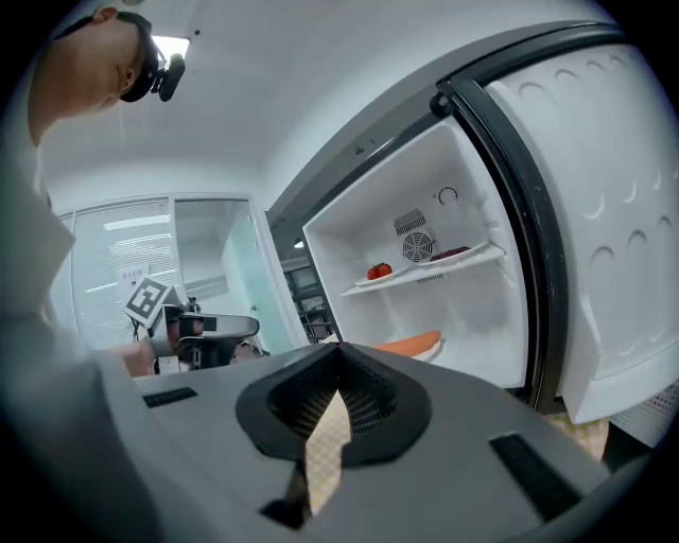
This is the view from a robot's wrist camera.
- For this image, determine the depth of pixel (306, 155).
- About 129.8 cm.
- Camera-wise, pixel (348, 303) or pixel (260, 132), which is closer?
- Pixel (348, 303).
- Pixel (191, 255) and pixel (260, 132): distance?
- About 242.7 cm.
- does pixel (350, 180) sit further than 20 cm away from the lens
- Yes.
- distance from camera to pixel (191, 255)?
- About 233.5 cm.
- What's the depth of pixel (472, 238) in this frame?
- About 30.1 cm.
